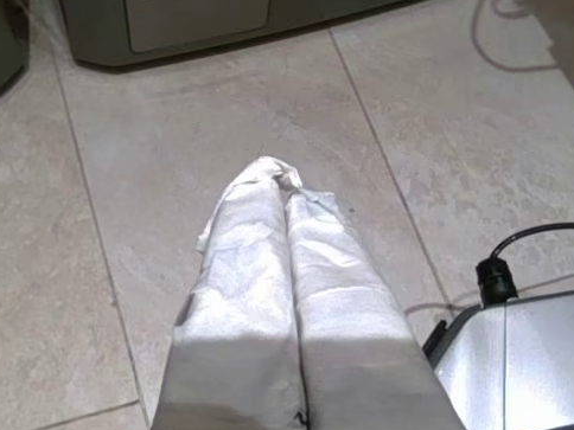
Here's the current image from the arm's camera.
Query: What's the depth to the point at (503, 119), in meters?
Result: 0.989 meters.
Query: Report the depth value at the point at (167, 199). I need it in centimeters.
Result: 89.8 centimeters.
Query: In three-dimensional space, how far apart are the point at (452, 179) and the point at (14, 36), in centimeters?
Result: 54.5 centimeters.
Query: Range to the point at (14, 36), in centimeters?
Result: 89.1 centimeters.
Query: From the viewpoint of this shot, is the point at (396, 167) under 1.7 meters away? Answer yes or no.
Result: Yes.
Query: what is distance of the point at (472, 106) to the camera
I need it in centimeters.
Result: 99.5 centimeters.
